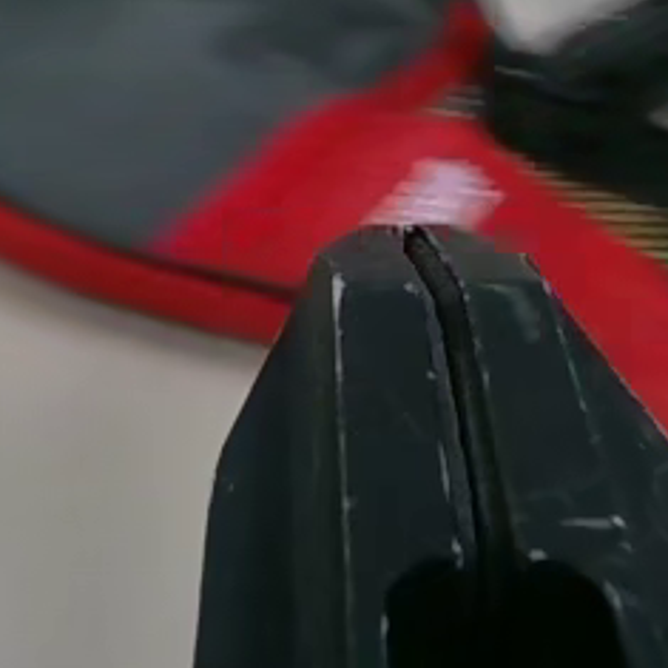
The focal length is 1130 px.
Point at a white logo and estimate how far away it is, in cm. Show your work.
Location: (442, 191)
Endpoints: (394, 192), (502, 196)
Apparent span = √((502 − 394)² + (196 − 192)²) = 108 px
Physical span ≈ 2.5 cm
Distance = focal length × physical span ÷ apparent span = 1130 × 2.5 ÷ 108 = 26.2 cm
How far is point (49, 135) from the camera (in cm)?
27.5
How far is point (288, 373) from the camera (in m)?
0.074
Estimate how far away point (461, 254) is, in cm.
8.5
